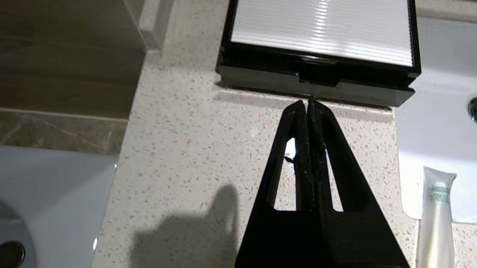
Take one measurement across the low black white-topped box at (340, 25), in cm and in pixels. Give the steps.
Physical span ~ 21.6 cm
Opposite edges: (225, 25), (415, 25)
Span in pixels = 415 - 225 = 190 px
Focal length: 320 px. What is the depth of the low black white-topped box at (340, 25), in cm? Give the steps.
Depth = focal length * physical span / span in pixels = 320 * 21.6 / 190 = 36.4 cm
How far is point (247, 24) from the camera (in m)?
0.345
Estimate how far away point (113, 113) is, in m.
0.598
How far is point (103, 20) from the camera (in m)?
0.356
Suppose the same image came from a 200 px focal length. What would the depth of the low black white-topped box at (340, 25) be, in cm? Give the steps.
Depth = focal length * physical span / span in pixels = 200 * 21.6 / 190 = 22.7 cm
